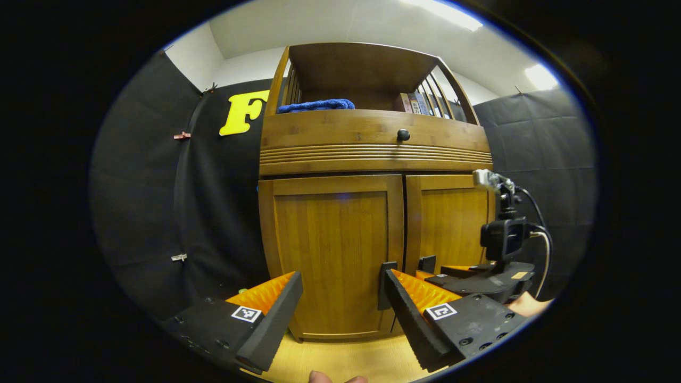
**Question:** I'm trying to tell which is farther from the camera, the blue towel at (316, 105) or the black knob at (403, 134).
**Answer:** The blue towel

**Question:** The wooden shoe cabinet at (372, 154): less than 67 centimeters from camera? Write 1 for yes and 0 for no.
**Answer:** 1

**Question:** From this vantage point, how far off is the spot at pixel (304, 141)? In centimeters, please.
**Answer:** 31.1 centimeters

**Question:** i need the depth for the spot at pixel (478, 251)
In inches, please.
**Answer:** 12.5 inches

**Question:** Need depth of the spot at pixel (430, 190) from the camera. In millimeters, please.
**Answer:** 318 millimeters

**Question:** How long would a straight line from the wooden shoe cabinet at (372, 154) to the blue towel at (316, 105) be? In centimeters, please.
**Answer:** 20.4 centimeters

